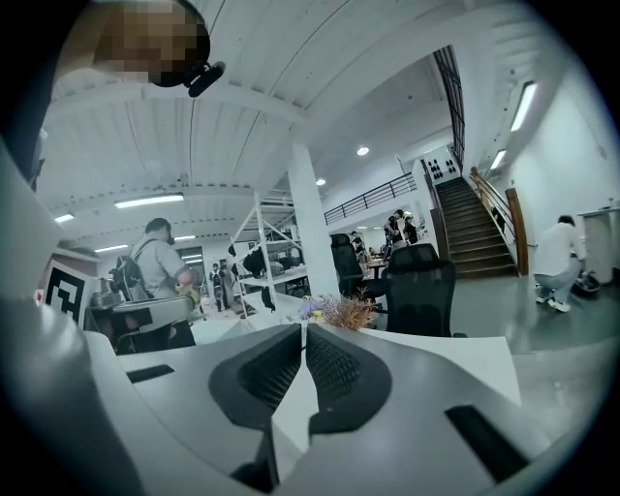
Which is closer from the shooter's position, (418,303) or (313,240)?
(418,303)

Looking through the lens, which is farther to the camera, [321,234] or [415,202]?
[415,202]

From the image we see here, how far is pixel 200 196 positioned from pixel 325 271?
2431 millimetres

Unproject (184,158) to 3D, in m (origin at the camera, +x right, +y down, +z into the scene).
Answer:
(-1.672, -1.239, 1.413)

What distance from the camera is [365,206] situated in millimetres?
6630

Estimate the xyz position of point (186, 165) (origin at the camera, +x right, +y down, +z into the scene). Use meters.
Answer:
(-1.737, -1.211, 1.536)

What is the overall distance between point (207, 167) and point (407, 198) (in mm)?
6491

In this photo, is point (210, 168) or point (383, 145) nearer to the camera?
point (210, 168)

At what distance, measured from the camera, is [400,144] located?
4.804 meters

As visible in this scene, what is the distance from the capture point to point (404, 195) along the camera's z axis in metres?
5.145

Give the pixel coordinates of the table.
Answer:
(466,354)

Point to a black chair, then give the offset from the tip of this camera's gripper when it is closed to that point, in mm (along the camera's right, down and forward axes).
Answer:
[422, 290], offset (739, 203, 676)

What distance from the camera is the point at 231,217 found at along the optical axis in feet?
12.552

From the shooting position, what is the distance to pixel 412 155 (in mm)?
5537

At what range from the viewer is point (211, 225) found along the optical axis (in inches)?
149.15

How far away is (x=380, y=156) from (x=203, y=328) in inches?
315.37

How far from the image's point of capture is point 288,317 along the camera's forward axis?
1295mm

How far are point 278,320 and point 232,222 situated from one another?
370.2cm

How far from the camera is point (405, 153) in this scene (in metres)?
5.389

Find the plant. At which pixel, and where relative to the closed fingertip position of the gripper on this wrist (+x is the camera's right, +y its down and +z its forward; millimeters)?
(344, 313), offset (135, 176, 391)
